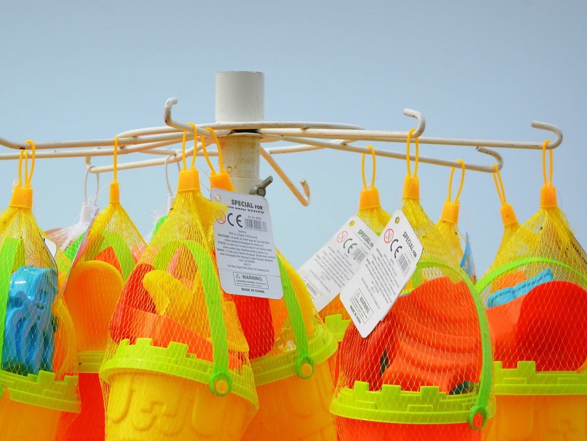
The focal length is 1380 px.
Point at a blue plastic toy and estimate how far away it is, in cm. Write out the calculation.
Position in the image: (28, 321)
Edge pixels: (22, 373), (34, 267)
Apparent span = sqrt((34 - 22)**2 + (373 - 267)**2) = 107 px
Real span ~ 10.1 cm
Depth = focal length * real span / apparent span = 1380 * 10.1 / 107 = 130.3 cm
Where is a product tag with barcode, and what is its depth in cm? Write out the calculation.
Position in the image: (382, 274)
Edge pixels: (356, 328), (410, 223)
Apparent span = sqrt((410 - 356)**2 + (328 - 223)**2) = 118 px
Real span ~ 11.5 cm
Depth = focal length * real span / apparent span = 1380 * 11.5 / 118 = 134.5 cm
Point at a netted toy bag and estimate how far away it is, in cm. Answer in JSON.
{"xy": [416, 404], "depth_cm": 131.5}
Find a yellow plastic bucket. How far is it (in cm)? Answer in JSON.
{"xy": [173, 419], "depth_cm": 124.7}
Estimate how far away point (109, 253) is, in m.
1.500
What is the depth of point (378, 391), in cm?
132.9
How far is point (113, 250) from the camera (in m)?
1.496
